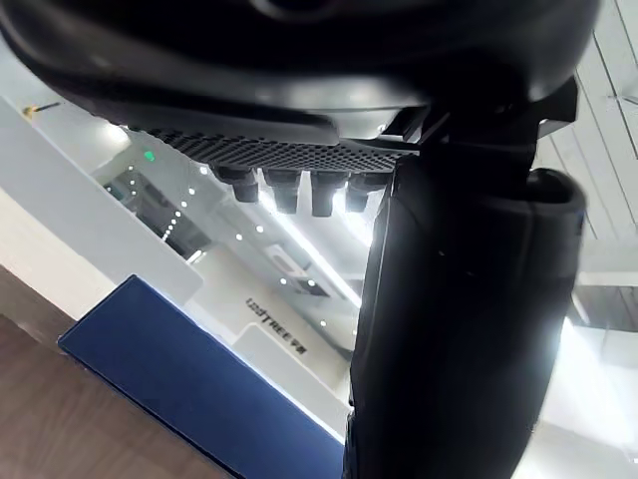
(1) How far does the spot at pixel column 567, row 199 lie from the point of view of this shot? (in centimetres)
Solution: 4.2
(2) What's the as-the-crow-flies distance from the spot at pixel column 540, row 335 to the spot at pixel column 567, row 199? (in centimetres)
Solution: 2.0
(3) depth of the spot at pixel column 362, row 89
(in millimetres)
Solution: 46
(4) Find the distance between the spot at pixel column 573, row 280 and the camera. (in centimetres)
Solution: 4.4
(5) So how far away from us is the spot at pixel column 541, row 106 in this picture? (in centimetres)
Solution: 4.9
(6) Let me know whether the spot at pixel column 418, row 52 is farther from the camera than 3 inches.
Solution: no
